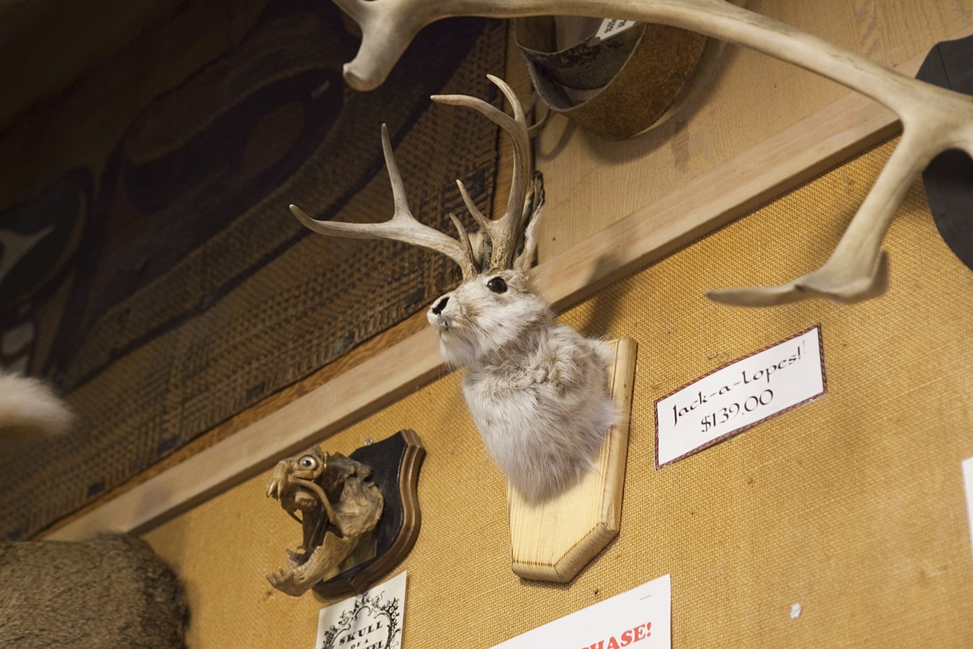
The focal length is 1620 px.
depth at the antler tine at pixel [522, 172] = 1.48m
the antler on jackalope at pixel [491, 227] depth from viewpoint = 1.47m
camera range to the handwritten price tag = 1.35m
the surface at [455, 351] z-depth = 1.42m
